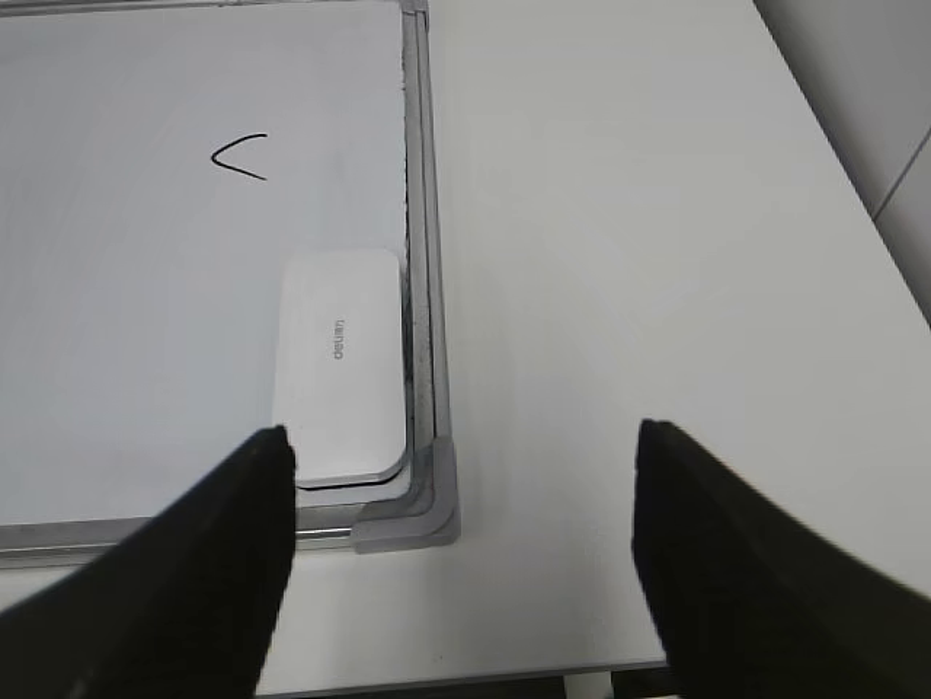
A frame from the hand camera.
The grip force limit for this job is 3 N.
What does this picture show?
It shows a framed whiteboard with a black mark and a white block on it, lying on a pale table and seen from above a gripper.
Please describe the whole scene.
A whiteboard with a grey frame lies on a pale table, and a white block with rounded corners rests on it near one corner of the frame. A short black angled mark is drawn on the board. Two dark gripper fingers show at the bottom of the view, and the table to the right of the board is clear.
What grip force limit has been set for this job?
3 N
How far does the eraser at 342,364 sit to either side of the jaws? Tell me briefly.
The left/right gap between the gripper fingers and the eraser at 342,364 measures 2.1 inches left.
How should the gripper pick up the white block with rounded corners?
Grip it gently by its opposite sides.
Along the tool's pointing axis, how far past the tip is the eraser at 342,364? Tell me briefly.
Looking down the gripper's axis, the fingertips are behind the eraser at 342,364 by 8.3 inches.
